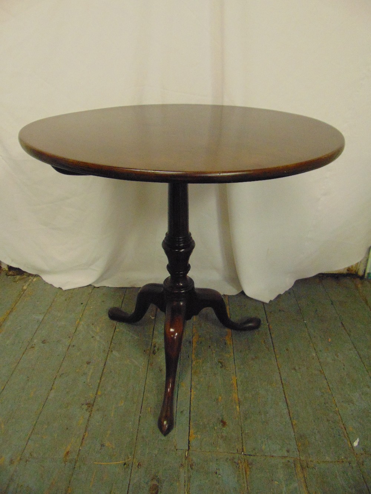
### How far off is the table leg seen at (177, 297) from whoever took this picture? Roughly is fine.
Estimated at 158 cm.

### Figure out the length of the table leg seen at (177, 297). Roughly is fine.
It's about 73 cm long.

